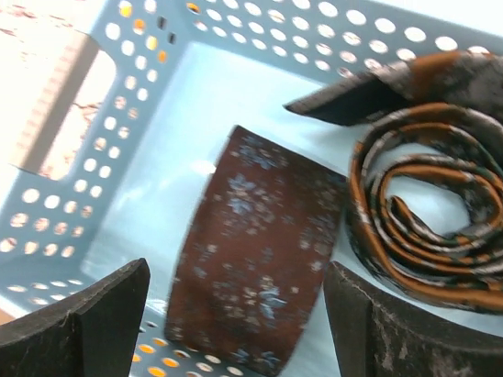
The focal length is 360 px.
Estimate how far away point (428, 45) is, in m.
0.166
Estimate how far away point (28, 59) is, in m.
0.292
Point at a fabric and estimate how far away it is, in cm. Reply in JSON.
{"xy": [260, 241], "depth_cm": 17.4}
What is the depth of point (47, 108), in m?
0.185
